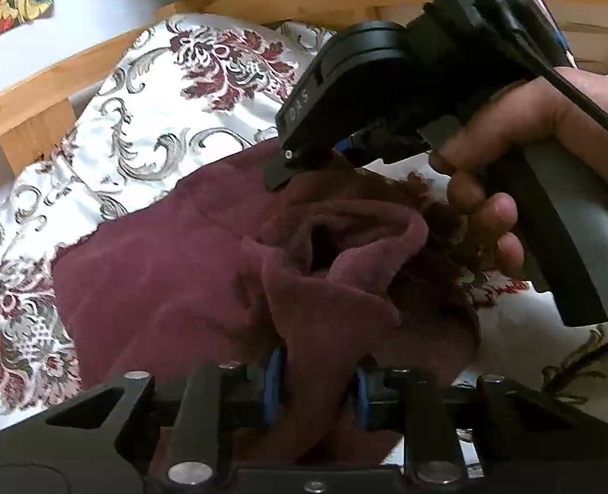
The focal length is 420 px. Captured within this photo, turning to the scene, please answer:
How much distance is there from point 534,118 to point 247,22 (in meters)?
0.487

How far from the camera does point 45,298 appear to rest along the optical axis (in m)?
0.301

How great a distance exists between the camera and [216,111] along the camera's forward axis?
40.8cm

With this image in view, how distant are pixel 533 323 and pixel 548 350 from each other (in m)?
0.021

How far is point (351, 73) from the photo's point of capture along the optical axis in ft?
0.493

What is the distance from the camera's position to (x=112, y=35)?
0.582m

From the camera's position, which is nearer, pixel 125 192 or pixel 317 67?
pixel 317 67

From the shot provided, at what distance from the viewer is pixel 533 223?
0.466ft

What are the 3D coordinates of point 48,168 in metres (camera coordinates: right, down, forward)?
(-0.323, -0.099, 0.460)

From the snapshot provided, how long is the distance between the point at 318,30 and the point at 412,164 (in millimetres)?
281

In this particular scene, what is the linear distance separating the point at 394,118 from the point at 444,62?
46 mm

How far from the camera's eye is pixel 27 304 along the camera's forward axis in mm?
296

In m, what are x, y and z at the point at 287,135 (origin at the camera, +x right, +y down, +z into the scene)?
(-0.008, -0.052, 0.195)

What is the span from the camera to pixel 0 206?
1.426 ft

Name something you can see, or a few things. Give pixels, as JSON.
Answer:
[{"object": "small maroon fleece garment", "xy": [175, 264]}]

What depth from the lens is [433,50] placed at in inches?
5.49

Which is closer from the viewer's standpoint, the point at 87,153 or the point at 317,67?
the point at 317,67
